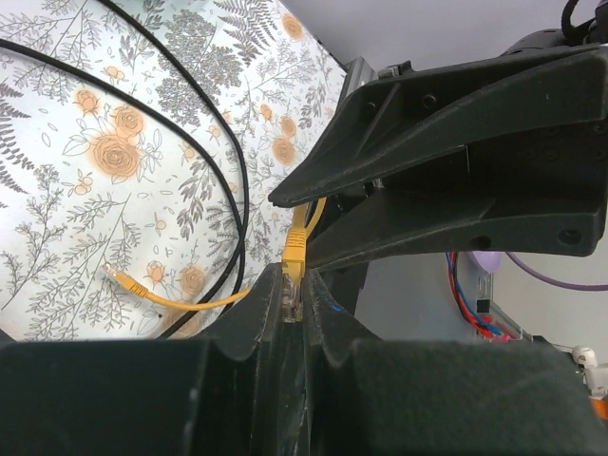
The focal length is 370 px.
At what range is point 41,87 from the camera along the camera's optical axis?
1.057ft

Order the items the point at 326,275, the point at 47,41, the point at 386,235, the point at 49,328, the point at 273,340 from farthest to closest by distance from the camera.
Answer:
1. the point at 326,275
2. the point at 47,41
3. the point at 49,328
4. the point at 386,235
5. the point at 273,340

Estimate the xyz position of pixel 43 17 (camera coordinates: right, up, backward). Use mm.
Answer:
(-230, 194, -335)

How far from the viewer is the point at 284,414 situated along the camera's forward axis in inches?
16.70

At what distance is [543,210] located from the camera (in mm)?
149

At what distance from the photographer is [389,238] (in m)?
0.159

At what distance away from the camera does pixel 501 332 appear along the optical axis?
2.659ft

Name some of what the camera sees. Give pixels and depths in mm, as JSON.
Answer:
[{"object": "yellow plug", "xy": [295, 249], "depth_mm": 153}]

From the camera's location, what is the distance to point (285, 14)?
0.567 m

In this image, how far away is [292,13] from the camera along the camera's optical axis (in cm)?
57.7

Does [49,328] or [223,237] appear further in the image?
[223,237]

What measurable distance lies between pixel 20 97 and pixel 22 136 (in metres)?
0.035

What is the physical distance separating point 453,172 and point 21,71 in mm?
356

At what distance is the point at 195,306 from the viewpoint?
1.194 ft

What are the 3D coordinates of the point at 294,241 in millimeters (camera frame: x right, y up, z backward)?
(-1, -4, -156)

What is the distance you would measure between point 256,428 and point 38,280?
0.988ft

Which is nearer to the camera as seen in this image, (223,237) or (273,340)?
(273,340)

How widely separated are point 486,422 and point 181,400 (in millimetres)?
26
